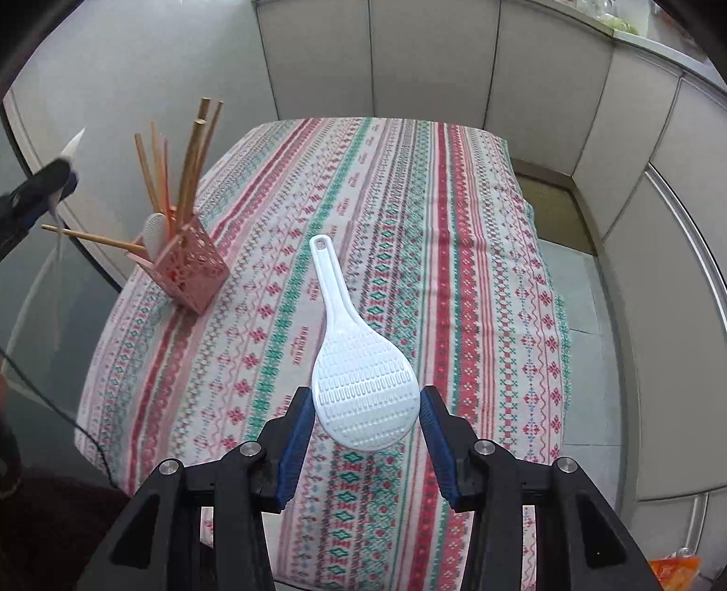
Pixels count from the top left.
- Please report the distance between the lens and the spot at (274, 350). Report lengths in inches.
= 11.4
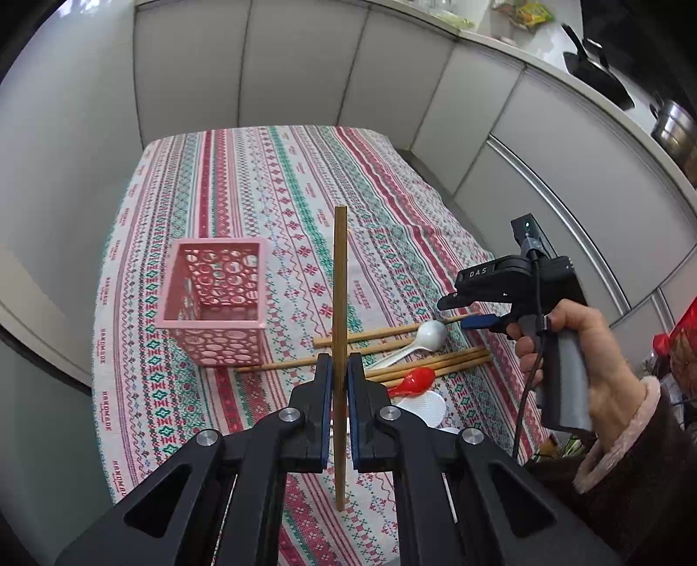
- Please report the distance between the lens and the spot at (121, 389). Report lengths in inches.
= 7.5
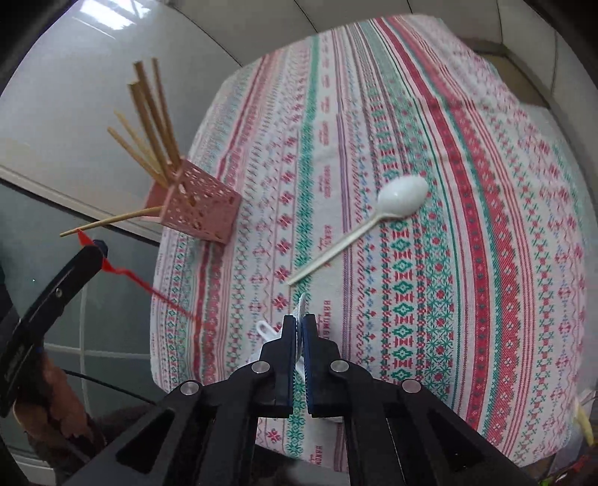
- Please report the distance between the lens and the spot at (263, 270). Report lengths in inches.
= 9.5
